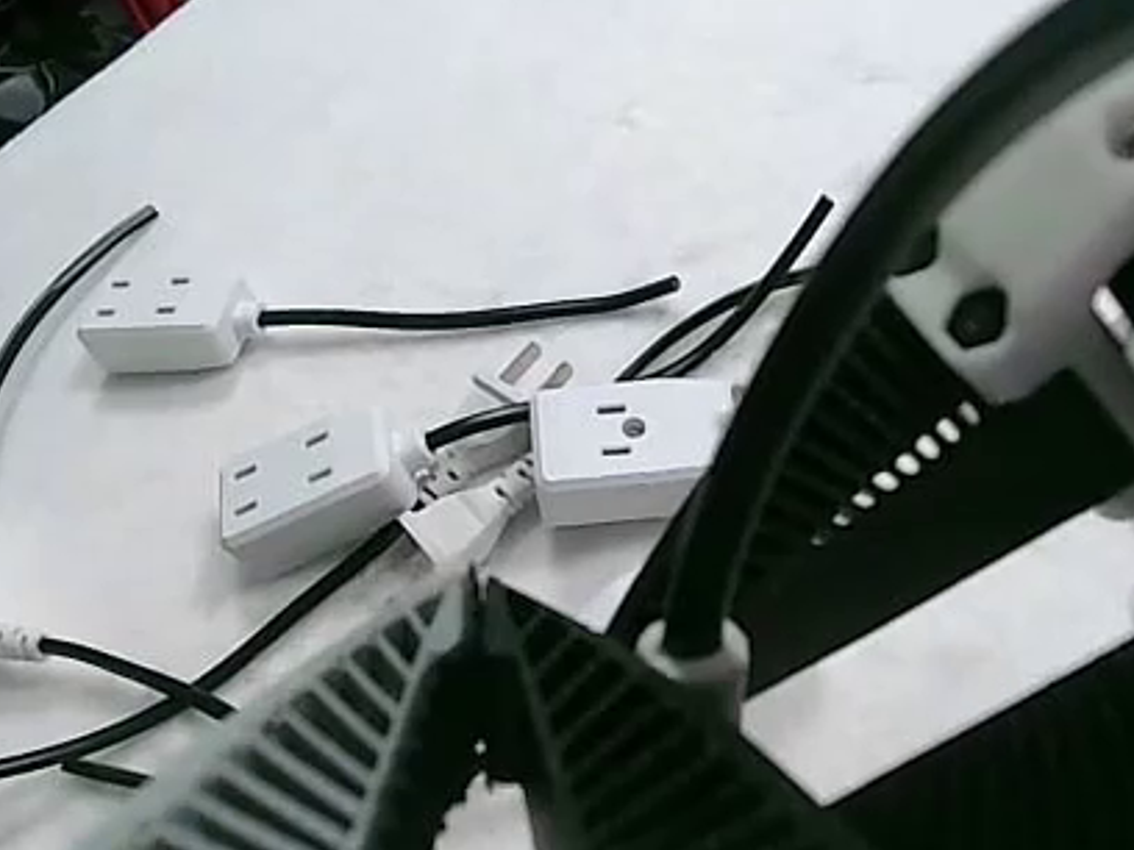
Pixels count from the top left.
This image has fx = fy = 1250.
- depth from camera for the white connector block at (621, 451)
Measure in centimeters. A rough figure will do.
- 30 centimeters.
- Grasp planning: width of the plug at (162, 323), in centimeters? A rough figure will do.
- 3 centimeters.
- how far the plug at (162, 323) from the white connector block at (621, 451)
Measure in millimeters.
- 159 millimeters.
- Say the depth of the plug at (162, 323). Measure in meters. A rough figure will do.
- 0.38 meters.
